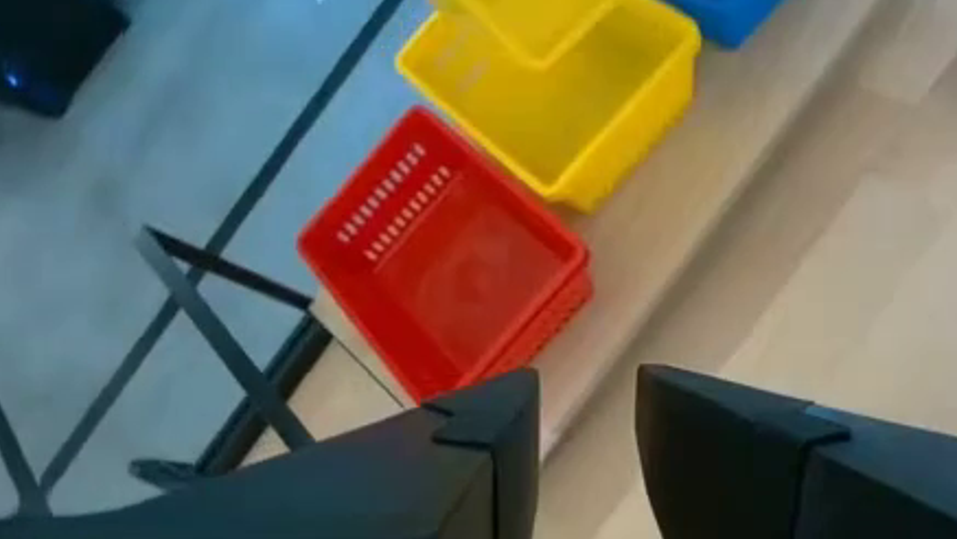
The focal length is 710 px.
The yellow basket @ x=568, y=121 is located 35 centimetres from the end effector's fingertips.
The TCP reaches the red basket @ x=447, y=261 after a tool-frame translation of 5 centimetres to the left, 9 centimetres down and 33 centimetres forward.
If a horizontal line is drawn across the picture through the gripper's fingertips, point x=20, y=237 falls above it.
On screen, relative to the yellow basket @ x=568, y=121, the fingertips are lower.
